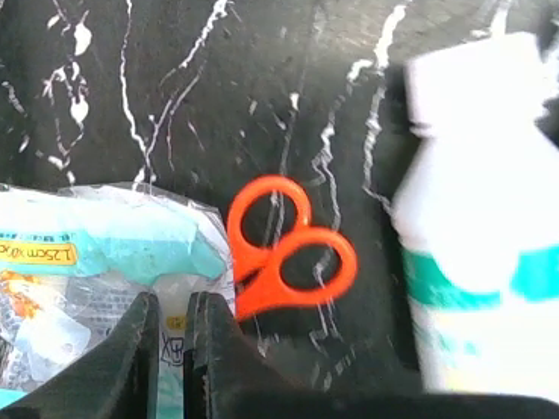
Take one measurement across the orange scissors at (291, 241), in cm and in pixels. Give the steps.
True span ≈ 4.1 cm
Edges: (284, 177), (299, 306)
Span in the image = √((299 − 284)² + (306 − 177)²) = 130 px
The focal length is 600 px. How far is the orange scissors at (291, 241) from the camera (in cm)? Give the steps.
Depth = focal length × true span / span in the image = 600 × 4.1 / 130 = 18.9 cm
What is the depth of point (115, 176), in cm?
19.4
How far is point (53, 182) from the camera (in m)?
0.20
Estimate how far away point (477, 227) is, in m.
0.13
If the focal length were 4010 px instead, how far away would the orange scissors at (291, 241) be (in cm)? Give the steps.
Depth = focal length × true span / span in the image = 4010 × 4.1 / 130 = 126.5 cm
